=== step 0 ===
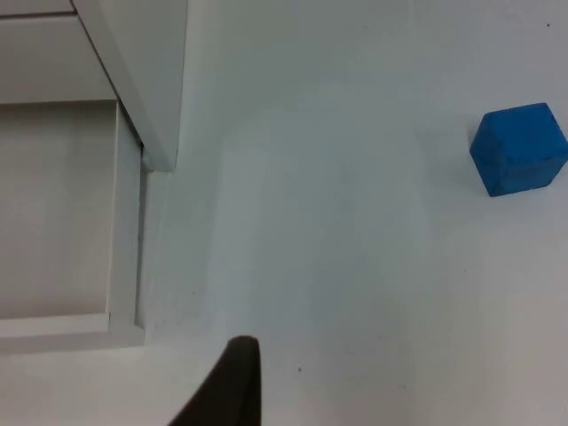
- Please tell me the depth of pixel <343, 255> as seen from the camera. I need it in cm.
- The camera is separated from pixel <343, 255> by 42.9 centimeters.
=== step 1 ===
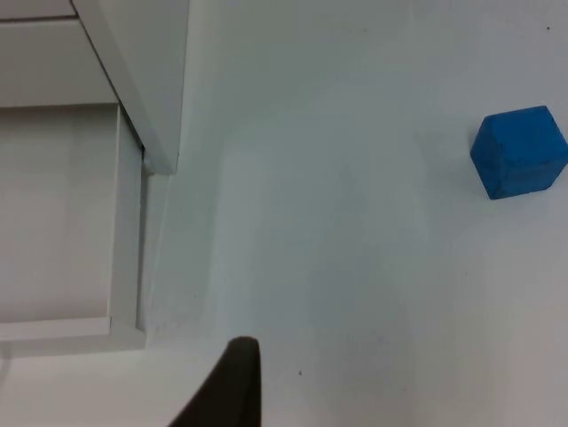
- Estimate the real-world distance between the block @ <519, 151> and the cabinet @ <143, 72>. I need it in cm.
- Between the block @ <519, 151> and the cabinet @ <143, 72>, the distance is 28.2 centimeters.
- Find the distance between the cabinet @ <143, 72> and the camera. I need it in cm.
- Seen from the camera, the cabinet @ <143, 72> lies at a depth of 39.2 centimeters.
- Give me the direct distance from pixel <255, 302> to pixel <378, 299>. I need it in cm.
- The real-world distance between pixel <255, 302> and pixel <378, 299> is approximately 9.4 centimeters.
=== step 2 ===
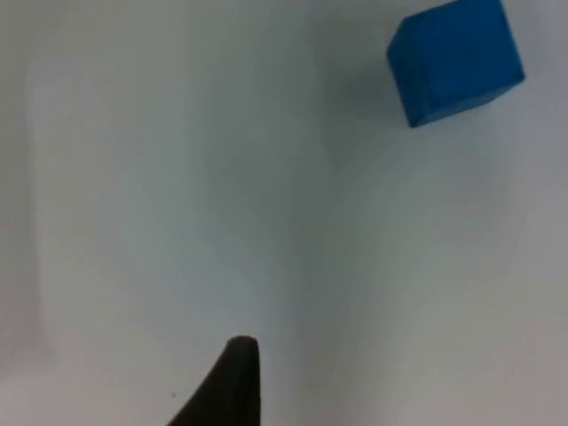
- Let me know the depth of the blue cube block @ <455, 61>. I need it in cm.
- The distance from the camera to the blue cube block @ <455, 61> comes out to 27.3 centimeters.
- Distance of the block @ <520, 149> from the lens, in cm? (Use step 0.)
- Along the camera's viewing axis, the block @ <520, 149> is 40.3 centimeters out.
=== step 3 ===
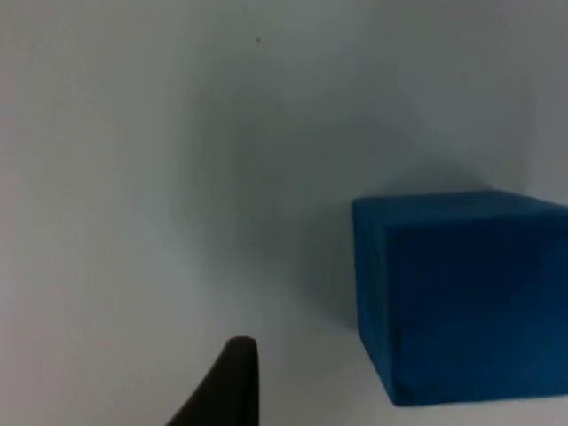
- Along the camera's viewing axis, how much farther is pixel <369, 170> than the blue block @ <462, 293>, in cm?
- Measured from the camera, pixel <369, 170> sits behind the blue block @ <462, 293> by 4.7 centimeters.
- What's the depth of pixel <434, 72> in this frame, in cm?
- Pixel <434, 72> has a depth from the camera of 17.9 centimeters.
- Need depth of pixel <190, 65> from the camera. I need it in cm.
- The photo places pixel <190, 65> at a depth of 17.4 centimeters.
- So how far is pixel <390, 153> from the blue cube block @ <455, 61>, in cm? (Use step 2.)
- distance from pixel <390, 153> to the blue cube block @ <455, 61> is roughly 6.8 centimeters
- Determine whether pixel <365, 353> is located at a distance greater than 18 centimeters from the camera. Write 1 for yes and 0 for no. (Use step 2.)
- 1
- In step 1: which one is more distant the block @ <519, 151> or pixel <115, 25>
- Out of the block @ <519, 151> and pixel <115, 25>, the one further from the camera is the block @ <519, 151>.
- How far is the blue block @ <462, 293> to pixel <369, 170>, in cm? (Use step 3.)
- A straight line from the blue block @ <462, 293> to pixel <369, 170> would be 6.1 centimeters long.
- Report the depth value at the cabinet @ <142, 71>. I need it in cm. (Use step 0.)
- The cabinet @ <142, 71> appears at a camera distance of 39.0 centimeters.
